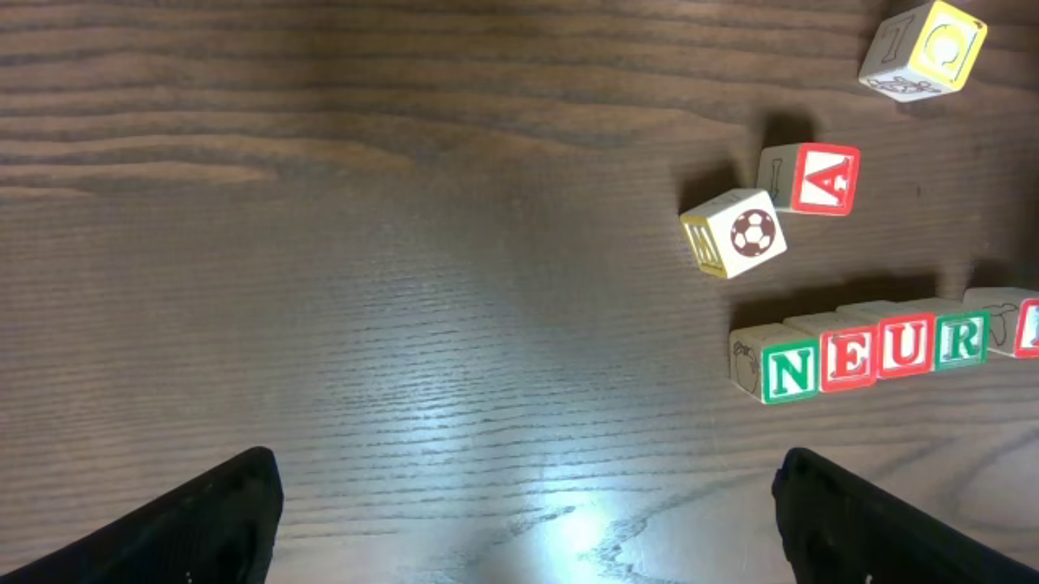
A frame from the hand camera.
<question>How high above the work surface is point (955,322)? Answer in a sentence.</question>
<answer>Point (955,322) is 3.0 cm above the work surface.</answer>
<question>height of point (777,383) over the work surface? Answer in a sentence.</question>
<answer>Point (777,383) is 2.9 cm above the work surface.</answer>
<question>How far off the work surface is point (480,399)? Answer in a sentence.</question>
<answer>Measured up from the work surface, point (480,399) is at 0.0 cm.</answer>
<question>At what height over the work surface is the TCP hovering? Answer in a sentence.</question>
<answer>The tool tip's height over the work surface is 16.1 cm.</answer>
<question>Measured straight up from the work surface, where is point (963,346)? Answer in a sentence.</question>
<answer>Point (963,346) is 3.0 cm above the work surface.</answer>
